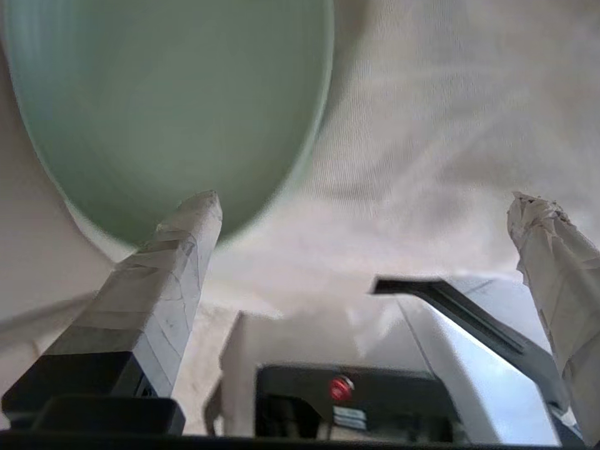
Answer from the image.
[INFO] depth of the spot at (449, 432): 44.6 centimeters.
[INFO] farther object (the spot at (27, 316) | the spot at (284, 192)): The spot at (27, 316).
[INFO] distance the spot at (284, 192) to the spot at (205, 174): 5.2 centimeters.
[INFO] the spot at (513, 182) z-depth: 15.5 centimeters.
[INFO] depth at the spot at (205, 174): 21.6 centimeters.
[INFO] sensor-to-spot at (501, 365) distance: 39.6 centimeters.
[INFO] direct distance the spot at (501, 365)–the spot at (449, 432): 11.2 centimeters.
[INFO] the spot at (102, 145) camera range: 24.9 centimeters.
